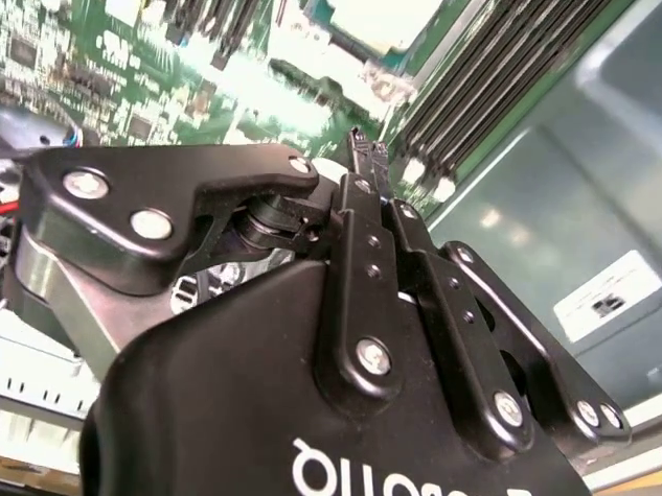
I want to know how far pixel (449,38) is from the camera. 0.183 m, roughly.
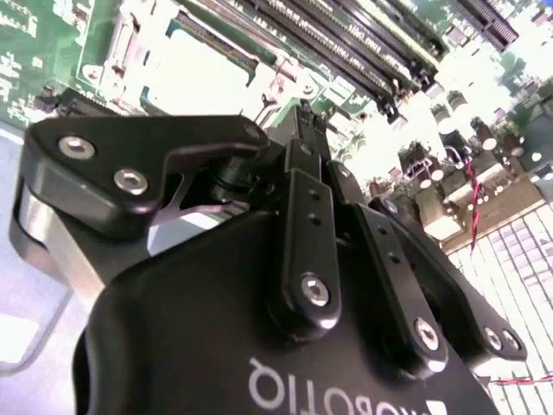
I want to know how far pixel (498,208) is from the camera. 0.181 m, roughly.
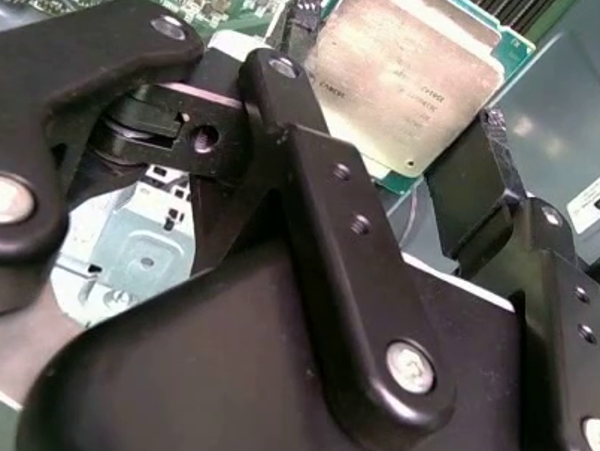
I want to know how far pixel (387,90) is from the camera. 0.144 m, roughly.
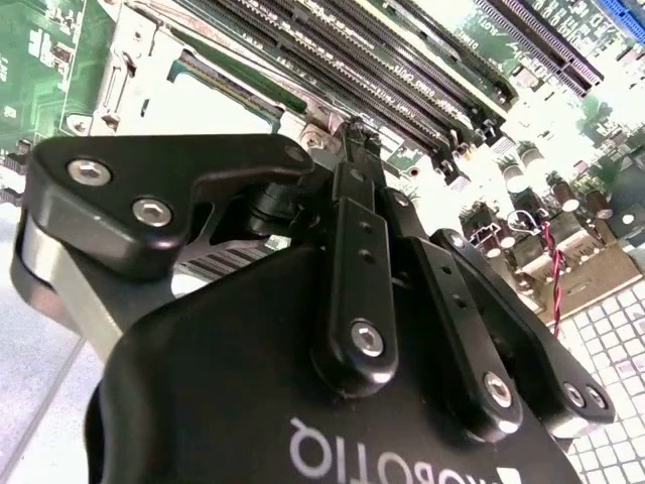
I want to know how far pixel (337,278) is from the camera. 0.080 m, roughly.
